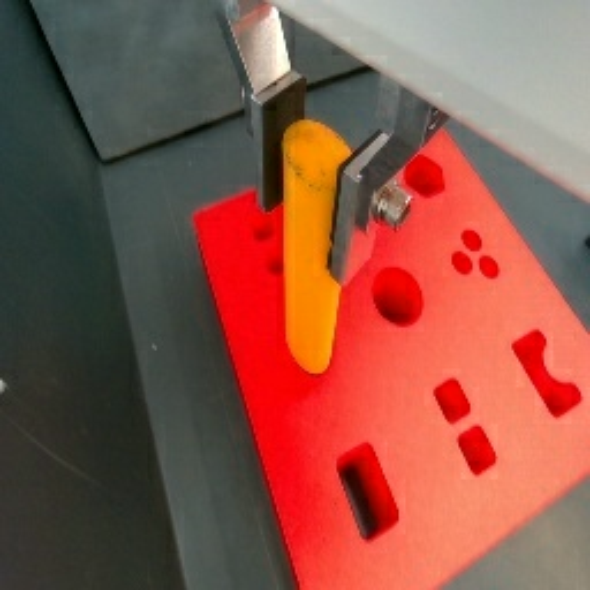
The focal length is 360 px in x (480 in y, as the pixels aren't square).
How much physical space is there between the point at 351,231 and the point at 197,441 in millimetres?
187

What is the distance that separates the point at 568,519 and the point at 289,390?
209 mm

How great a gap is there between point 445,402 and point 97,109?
357 mm

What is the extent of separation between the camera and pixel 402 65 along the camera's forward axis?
0.238ft

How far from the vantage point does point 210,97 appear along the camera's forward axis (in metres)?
0.37

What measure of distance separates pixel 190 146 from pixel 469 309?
0.936ft

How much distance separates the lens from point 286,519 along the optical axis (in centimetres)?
19.5

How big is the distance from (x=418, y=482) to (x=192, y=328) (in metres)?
0.18

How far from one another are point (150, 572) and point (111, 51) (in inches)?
13.01

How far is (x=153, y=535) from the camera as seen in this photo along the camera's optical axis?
215mm

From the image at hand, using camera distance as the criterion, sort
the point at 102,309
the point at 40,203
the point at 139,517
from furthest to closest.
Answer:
1. the point at 102,309
2. the point at 40,203
3. the point at 139,517

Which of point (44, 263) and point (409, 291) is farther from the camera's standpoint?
point (409, 291)

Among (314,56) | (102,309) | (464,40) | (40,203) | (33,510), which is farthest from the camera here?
(314,56)

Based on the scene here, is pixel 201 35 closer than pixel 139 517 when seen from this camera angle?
No

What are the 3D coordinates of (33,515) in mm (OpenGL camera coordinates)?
(-106, -68, -149)

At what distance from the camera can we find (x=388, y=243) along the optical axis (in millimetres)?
270

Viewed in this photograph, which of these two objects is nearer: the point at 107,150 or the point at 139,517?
the point at 139,517

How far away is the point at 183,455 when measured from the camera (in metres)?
0.25

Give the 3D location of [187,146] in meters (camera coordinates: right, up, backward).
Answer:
(-0.103, 0.117, -0.371)

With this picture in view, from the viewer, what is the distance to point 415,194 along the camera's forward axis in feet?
0.95

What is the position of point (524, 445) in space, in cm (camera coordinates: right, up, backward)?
(14.2, -6.7, -21.5)

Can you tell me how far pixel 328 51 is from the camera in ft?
1.32

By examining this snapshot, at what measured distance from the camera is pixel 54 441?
0.17 m
